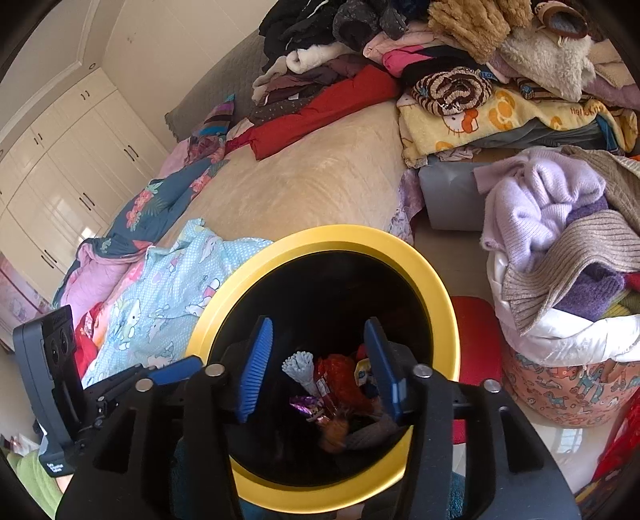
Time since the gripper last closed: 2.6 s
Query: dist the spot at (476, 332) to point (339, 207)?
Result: approx. 336 mm
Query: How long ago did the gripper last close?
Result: 2.6 s ago
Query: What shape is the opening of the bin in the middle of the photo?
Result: The opening of the bin is round.
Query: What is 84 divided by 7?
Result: 12
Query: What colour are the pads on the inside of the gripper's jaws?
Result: Blue
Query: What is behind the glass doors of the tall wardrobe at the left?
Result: Its doors aren't glass; they're solid and cream-coloured.
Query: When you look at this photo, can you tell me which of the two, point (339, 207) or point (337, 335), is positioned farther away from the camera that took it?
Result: point (339, 207)
